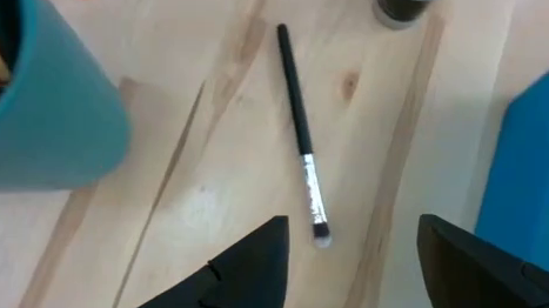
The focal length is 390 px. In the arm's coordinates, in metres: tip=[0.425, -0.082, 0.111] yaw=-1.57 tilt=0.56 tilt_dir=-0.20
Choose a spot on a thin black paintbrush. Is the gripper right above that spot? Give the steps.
Thin black paintbrush: pixel (321, 231)
Where the gripper would land: (319, 240)
Error right in the picture ≈ 0.001 m
Error up in the picture ≈ 0.005 m
Picture right, in the arm's axes = (cos(yaw), sin(yaw)) = (cos(-1.57), sin(-1.57)) = (0.001, -1.000)
Picture up, in the arm's axes = (-sin(yaw), cos(yaw)) = (1.000, 0.001)
Move = error right × picture right + error up × picture up = 0.001 × (0.001, -1.000) + 0.005 × (1.000, 0.001) = (0.005, -0.001) m
Target = tip + move = (0.425, -0.082) + (0.005, -0.001) = (0.430, -0.083) m
Length of the move = √(0.005² + (-0.001)²) = 0.005 m
Lined up (within 0.02 m)? 0.005 < 0.02, so yes
